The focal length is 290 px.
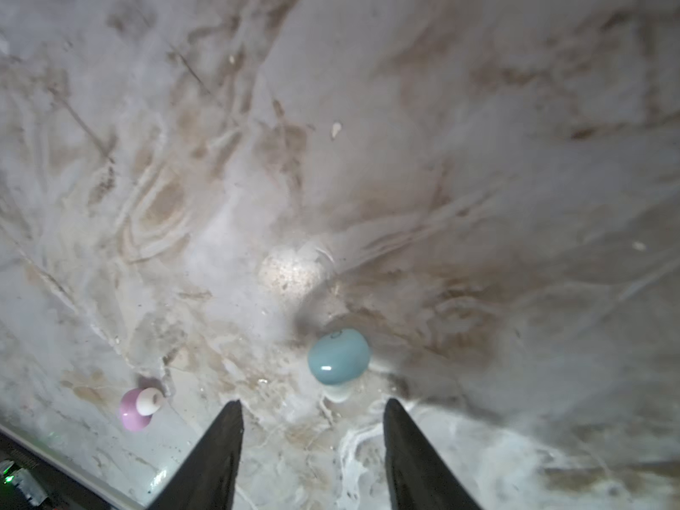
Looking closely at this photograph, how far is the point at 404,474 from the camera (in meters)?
0.078

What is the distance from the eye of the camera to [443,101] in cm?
7.1

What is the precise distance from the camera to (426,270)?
0.284ft

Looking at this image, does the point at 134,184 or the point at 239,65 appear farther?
the point at 134,184

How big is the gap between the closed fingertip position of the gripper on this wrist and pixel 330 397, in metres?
0.020

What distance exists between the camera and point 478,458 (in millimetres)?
105

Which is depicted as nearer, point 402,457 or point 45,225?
point 402,457

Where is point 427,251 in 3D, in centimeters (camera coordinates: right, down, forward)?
(2.5, -0.1, 8.5)

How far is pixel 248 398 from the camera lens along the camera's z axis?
0.422ft

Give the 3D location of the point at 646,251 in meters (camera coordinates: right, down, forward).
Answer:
(0.070, -0.001, 0.072)

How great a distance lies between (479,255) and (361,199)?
3.5 cm

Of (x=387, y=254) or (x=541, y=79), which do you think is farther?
(x=387, y=254)

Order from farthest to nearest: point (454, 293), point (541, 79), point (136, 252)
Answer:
point (136, 252), point (454, 293), point (541, 79)

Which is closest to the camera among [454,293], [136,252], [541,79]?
[541,79]

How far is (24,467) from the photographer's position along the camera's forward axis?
0.235 metres

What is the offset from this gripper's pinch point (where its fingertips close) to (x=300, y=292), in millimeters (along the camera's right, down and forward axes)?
(-6, -38, 6)

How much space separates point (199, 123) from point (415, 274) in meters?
0.082

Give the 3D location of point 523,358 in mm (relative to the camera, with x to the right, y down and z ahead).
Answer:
(53, 28, 88)

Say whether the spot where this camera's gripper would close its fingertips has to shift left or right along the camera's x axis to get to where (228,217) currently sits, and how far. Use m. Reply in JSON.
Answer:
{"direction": "left", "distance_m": 0.032}

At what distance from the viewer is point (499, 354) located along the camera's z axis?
0.294ft

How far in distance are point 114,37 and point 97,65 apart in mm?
13

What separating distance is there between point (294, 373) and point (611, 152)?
112 millimetres

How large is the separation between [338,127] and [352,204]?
21 millimetres

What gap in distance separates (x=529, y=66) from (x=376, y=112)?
0.108 ft

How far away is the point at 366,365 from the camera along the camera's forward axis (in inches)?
4.03

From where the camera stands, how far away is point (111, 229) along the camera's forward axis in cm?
11.6

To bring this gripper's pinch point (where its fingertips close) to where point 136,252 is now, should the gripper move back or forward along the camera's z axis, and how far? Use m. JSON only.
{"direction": "forward", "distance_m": 0.022}
